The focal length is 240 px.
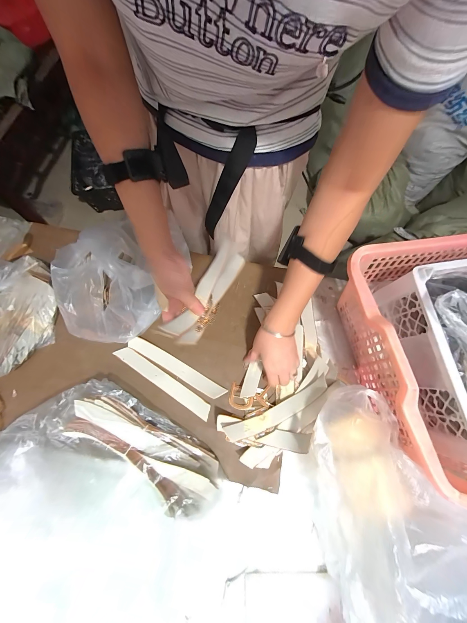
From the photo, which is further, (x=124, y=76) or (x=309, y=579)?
(x=309, y=579)

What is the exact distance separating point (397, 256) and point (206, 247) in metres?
0.48

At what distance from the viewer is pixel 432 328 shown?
0.36 m

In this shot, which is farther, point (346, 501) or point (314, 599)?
point (314, 599)

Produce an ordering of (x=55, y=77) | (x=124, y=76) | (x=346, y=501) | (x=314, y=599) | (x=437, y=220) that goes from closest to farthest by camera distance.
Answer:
1. (x=124, y=76)
2. (x=346, y=501)
3. (x=314, y=599)
4. (x=437, y=220)
5. (x=55, y=77)

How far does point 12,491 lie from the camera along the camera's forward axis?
0.36 meters

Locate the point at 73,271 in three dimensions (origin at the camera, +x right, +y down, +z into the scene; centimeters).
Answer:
(-31.8, -8.0, 47.1)

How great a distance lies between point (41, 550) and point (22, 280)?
1.575 feet

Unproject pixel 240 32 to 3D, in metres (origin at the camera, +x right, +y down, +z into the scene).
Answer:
(0.006, -0.229, 0.194)

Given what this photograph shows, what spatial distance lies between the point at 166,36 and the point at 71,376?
21.35 inches

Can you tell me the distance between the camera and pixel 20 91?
40.20 inches

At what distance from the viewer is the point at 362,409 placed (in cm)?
34.3

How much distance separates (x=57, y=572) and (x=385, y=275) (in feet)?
2.47

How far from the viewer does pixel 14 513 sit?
357mm

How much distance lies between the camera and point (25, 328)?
0.49m

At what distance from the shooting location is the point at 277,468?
44.3 cm

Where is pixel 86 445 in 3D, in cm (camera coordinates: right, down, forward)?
(-25.5, 23.3, 41.0)

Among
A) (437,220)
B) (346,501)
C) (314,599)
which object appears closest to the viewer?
(346,501)

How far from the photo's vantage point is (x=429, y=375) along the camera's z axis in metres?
0.39

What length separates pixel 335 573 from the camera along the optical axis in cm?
33.8

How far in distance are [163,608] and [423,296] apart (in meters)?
0.63

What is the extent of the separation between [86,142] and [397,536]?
2.03 m

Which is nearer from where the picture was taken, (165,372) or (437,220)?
(165,372)
